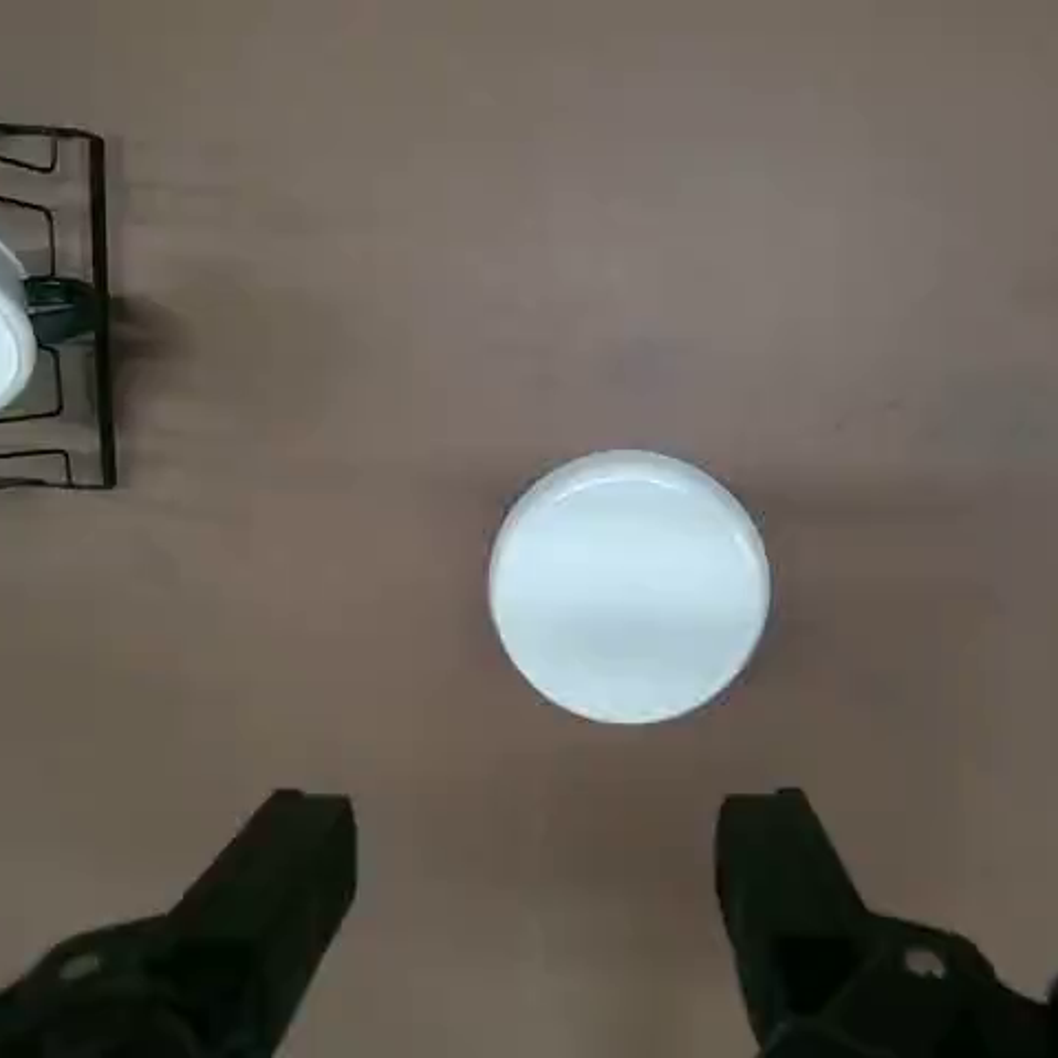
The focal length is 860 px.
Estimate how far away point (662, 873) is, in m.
0.600
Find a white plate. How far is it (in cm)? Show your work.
Position in the image: (631, 585)
Edge pixels: (488, 587), (770, 587)
Size in pixels = 770 - 488 = 282 px
Physical size ≈ 17.6 cm
Distance = focal length * physical size / size in pixels = 860 * 17.6 / 282 = 53.7 cm
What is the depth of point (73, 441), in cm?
56.9
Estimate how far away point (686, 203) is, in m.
0.510
